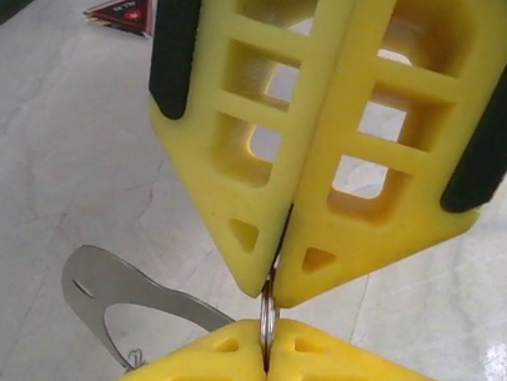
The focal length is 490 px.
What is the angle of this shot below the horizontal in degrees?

54

